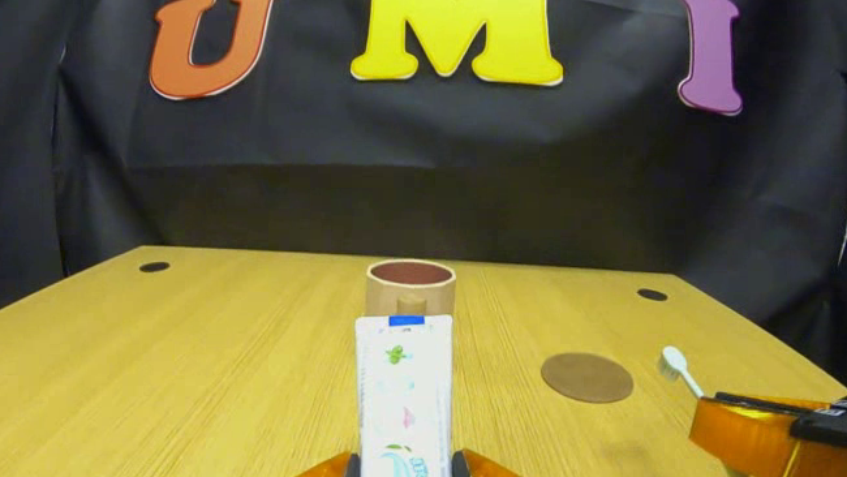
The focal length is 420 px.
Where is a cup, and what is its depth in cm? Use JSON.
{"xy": [412, 288], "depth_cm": 30.9}
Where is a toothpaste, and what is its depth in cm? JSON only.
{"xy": [405, 464], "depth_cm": 12.1}
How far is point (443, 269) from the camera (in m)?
0.35
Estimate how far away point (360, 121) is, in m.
0.61
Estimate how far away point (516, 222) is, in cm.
66.4
